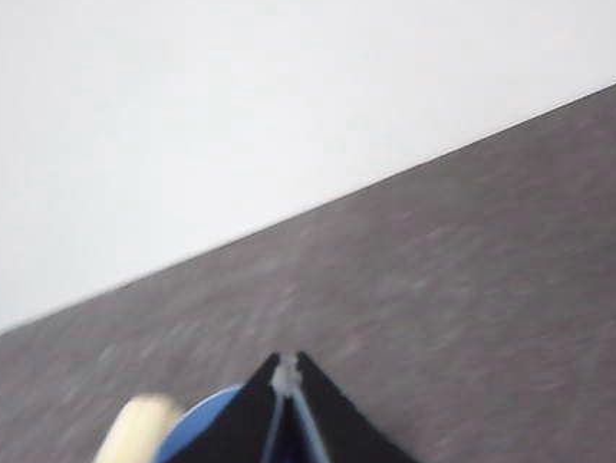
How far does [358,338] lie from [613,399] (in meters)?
0.217

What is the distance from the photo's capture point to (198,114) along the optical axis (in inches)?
31.26

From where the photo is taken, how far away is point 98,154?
837 mm

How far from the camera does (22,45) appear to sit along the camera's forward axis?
780mm

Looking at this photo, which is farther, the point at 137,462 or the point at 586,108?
the point at 586,108

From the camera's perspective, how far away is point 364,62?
0.737 m

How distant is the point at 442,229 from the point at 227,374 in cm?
24.7

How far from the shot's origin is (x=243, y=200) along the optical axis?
848mm

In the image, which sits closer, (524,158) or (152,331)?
(524,158)

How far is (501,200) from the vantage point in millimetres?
620

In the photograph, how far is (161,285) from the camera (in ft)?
2.866

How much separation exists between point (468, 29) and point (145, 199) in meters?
0.454

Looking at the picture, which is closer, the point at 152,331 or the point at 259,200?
the point at 152,331

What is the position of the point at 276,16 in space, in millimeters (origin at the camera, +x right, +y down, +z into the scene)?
(-35, -239, 725)

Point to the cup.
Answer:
(190, 424)

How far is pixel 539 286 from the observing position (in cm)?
48.7

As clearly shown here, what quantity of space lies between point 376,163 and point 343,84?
0.352 feet

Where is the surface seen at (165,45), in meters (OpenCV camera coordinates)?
(-0.166, -0.217, 0.757)
